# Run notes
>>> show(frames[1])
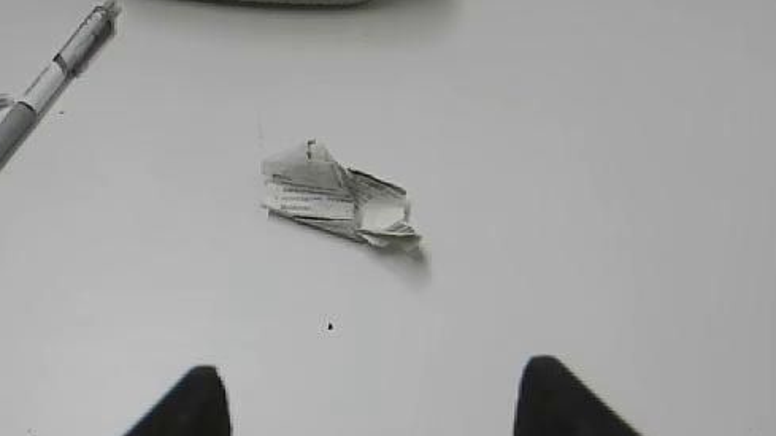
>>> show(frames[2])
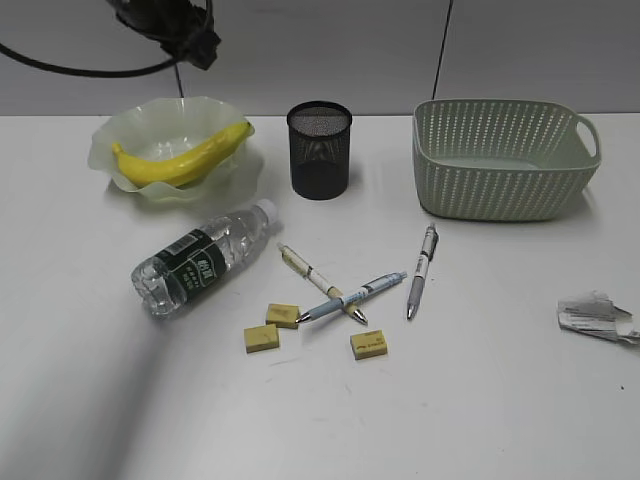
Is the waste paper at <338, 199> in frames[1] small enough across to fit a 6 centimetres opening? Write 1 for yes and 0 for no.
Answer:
1
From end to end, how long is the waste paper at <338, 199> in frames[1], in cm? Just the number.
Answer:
8
